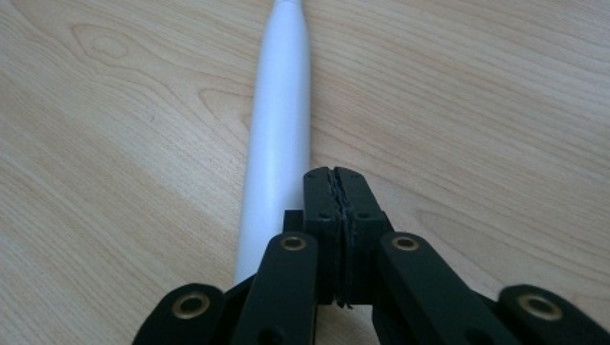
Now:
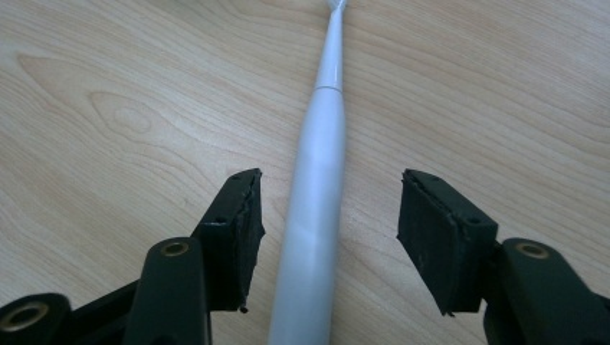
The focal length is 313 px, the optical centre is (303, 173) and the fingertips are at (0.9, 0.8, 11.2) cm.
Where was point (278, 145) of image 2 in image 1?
[251, 67]
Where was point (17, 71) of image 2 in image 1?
[8, 8]
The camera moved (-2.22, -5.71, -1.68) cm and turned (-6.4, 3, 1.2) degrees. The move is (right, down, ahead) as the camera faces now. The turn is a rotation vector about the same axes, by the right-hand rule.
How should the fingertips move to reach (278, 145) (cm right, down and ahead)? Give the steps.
In image 1: (251, 67)
Lens distortion: small
Without the rotation = (251, 67) rotated by (6.4, -3, -1.2) degrees = (228, 26)
Disparity in y = 26 - 145 = -119 px
Pixels from centre = 26 - 173 = -147 px
Depth = (focal length × move down - pixels from centre × move ahead) / disparity = (313 × (-5.71) - (-147) × (-1.68)) / (-119) = (-1787.23 - 246.96) / (-119) = -2034.19 / (-119) = 17.1 cm
Right of the camera = (x - centre x) × depth / focal length = (278 - 303) × 17.1 / 313 = -1.4 cm
Down from the camera = (y - centre y) × depth / focal length = (145 - 173) × 17.1 / 313 = -1.5 cm
From the fingertips = (right, down, depth) - fingertips = (-1.4, -1.5, 17.1) - (0.9, 0.8, 11.2) = (-2.3, -2.3, 5.9) cm
Would closing now pinch that exact spot? no
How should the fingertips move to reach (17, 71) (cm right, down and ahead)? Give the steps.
In image 1: (8, 8)
Lens distortion: small
Without the rotation = (8, 8) rotated by (6.4, -3, -1.2) degrees = (-52, -43)
Disparity in y = -43 - 71 = -114 px
Pixels from centre = -43 - 173 = -216 px
Depth = (focal length × move down - pixels from centre × move ahead) / disparity = (313 × (-5.71) - (-216) × (-1.68)) / (-114) = (-1787.23 - 362.88) / (-114) = -2150.11 / (-114) = 18.9 cm
Right of the camera = (x - centre x) × depth / focal length = (17 - 303) × 18.9 / 313 = -17.3 cm
Down from the camera = (y - centre y) × depth / focal length = (71 - 173) × 18.9 / 313 = -6.2 cm
From the fingertips = (right, down, depth) - fingertips = (-17.3, -6.2, 18.9) - (0.9, 0.8, 11.2) = (-18.2, -7.0, 7.7) cm
Would closing now pinch that exact spot? no
